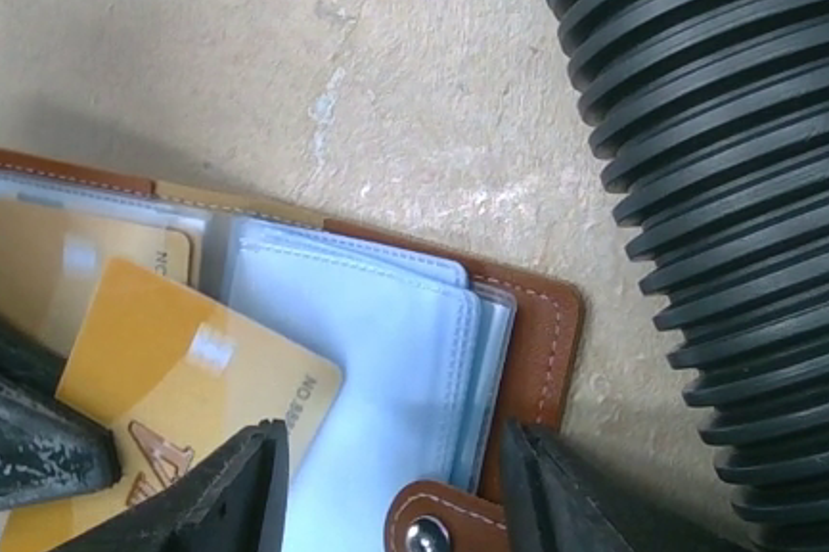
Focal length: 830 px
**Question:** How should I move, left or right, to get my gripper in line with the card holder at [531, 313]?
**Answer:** Right

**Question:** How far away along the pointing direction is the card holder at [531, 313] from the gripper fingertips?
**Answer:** About 0.6 inches

